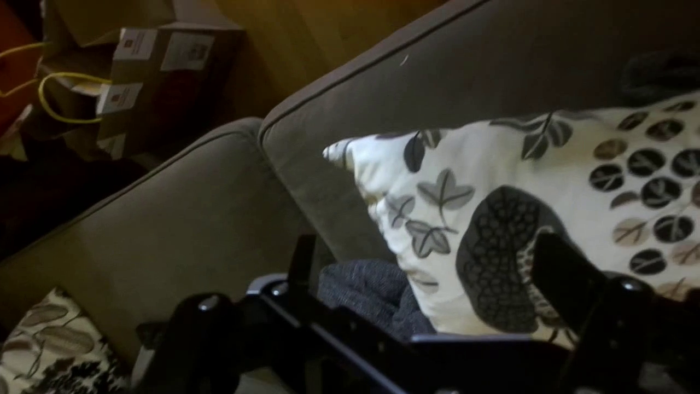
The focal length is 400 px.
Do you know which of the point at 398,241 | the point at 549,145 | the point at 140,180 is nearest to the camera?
the point at 549,145

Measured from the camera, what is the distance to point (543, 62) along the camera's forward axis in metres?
0.476

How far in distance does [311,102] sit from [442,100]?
0.623ft

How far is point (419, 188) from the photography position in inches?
13.86

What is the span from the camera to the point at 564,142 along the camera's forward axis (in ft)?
1.013

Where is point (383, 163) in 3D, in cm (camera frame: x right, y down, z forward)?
(2.9, -3.3, 36.7)

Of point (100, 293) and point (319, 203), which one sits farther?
point (100, 293)

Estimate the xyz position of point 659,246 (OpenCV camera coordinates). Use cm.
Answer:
(20.5, 3.1, 26.8)

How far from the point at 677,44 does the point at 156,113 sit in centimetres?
95.7

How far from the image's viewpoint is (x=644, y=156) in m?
0.274

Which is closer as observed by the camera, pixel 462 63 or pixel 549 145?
pixel 549 145

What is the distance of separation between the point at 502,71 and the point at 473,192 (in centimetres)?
23.5

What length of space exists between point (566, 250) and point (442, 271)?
0.745 ft

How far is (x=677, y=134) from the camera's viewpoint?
0.884 feet

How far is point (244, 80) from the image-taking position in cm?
105.6

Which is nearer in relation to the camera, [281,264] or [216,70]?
[281,264]

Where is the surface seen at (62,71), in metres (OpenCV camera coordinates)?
(-0.553, -0.246, 0.769)

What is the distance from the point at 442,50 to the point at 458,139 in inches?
8.02

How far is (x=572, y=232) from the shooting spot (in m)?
0.294

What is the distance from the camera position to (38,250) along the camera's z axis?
83.2cm

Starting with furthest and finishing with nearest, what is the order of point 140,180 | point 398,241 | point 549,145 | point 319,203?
1. point 140,180
2. point 319,203
3. point 398,241
4. point 549,145

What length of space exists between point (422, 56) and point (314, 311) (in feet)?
1.551

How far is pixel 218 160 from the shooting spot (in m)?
0.675
